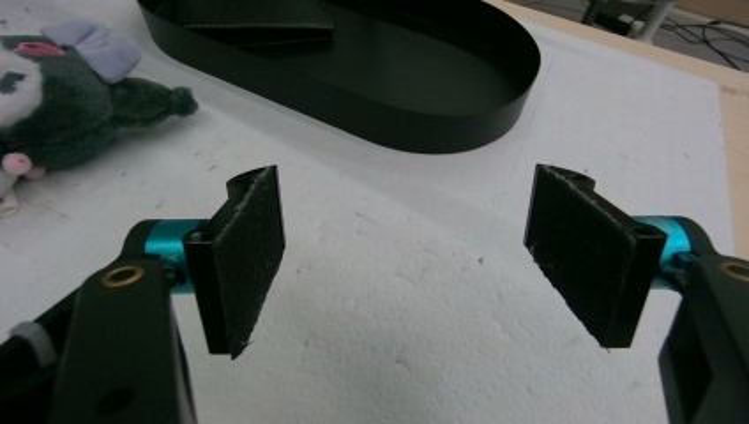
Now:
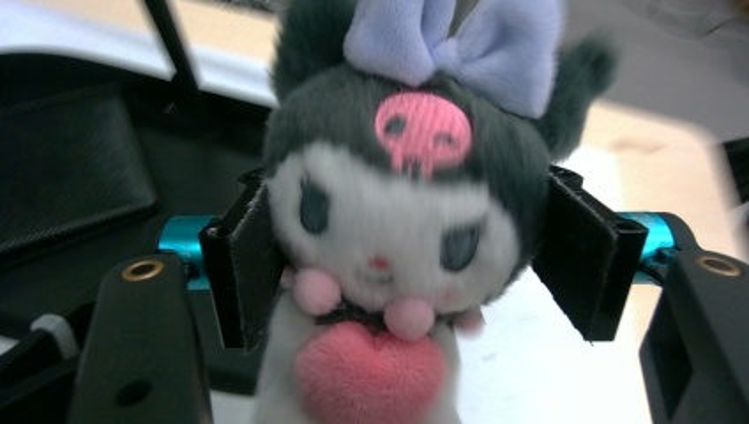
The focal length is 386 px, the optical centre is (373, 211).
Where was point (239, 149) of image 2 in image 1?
[392, 25]
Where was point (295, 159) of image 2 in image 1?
out of view
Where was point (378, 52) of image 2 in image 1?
out of view
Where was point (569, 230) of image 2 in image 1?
on the gripper
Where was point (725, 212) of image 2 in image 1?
out of view
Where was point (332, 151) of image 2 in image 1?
out of view
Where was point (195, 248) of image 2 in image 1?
on the gripper
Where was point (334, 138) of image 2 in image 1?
out of view
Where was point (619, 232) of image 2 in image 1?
on the gripper
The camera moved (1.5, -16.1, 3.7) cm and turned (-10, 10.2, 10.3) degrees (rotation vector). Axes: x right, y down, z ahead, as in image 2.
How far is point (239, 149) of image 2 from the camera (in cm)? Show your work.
Same point in image 1: (392, 25)
Lens distortion: small
With the camera's turn undone = (392, 25) rotated by (10, -10.2, -10.3) degrees = (277, -64)
Disparity in y = -64 - 149 = -213 px
Pixels from centre = -64 - 211 = -275 px
Depth = (focal length · move down - pixels from centre · move ahead) / disparity = (386 · (-16.1) - (-275) · 3.7) / (-213) = (-6214.6 - (-1017.5)) / (-213) = -5197.1 / (-213) = 24.4 cm
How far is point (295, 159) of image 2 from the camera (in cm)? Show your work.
Same point in image 1: out of view, so can't triangulate
Depth by eye ≈ 8.5 cm
